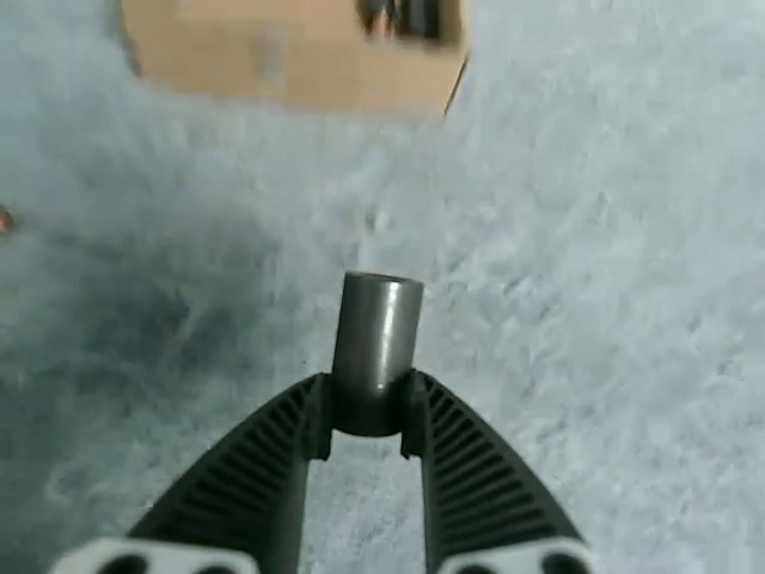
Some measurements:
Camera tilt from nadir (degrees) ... 24
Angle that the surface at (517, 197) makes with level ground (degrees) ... 0
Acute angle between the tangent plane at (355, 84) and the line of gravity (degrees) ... 6
